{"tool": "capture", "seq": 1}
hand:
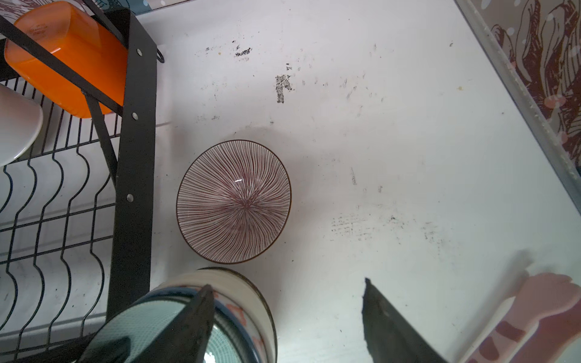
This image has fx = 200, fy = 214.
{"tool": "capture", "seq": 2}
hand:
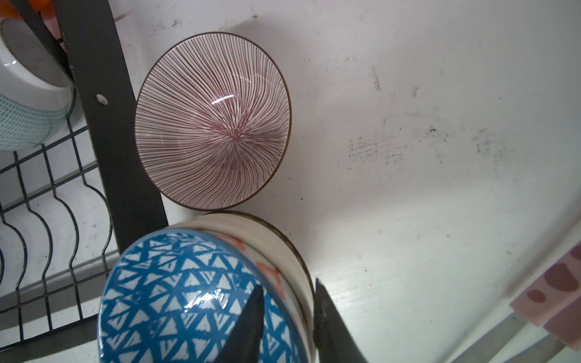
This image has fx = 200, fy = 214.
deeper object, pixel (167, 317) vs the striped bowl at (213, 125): striped bowl at (213, 125)
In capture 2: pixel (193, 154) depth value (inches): 6.8
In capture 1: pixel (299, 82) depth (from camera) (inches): 11.8
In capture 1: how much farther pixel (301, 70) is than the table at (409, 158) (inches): 2.1
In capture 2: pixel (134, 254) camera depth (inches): 4.1
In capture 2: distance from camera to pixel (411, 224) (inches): 6.7
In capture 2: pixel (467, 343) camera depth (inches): 6.4
